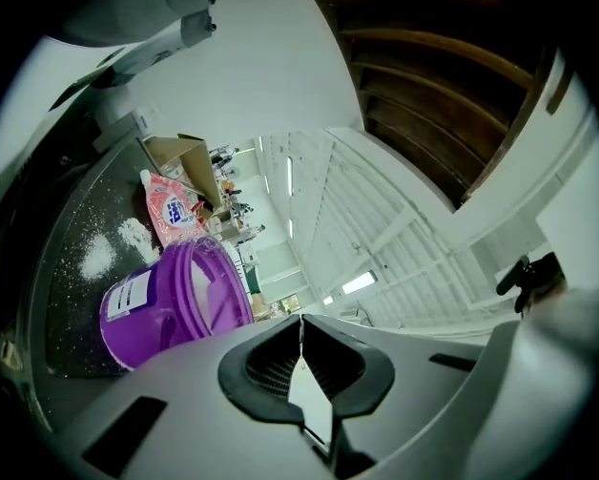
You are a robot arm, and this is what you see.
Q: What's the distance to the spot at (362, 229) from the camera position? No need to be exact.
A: 2.3 meters
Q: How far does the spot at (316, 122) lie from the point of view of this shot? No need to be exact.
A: 1.2 meters
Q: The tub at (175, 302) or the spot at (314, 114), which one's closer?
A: the tub at (175, 302)
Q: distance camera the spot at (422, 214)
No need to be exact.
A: 1.0 meters
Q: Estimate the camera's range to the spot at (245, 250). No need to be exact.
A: 5.5 meters
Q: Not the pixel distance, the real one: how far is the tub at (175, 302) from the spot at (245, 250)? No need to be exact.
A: 5.9 meters
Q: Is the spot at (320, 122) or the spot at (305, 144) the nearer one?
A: the spot at (320, 122)
